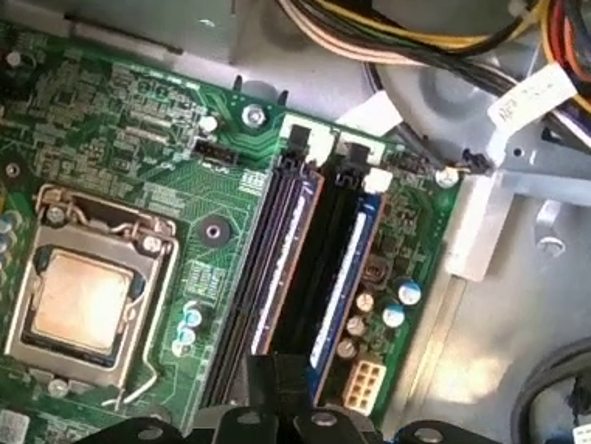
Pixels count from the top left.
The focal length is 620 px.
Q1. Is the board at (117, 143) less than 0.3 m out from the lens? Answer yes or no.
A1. Yes.

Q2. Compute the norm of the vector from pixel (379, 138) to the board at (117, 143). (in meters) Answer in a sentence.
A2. The segment joining pixel (379, 138) and the board at (117, 143) has a length of 0.093 m.

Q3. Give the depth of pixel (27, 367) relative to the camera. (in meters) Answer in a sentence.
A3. The range from the camera to pixel (27, 367) is 0.217 m.

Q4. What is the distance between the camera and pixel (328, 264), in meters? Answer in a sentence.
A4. Pixel (328, 264) is at a depth of 0.206 m.

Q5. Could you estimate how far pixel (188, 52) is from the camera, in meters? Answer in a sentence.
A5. Measured from the camera, pixel (188, 52) is 0.214 m away.

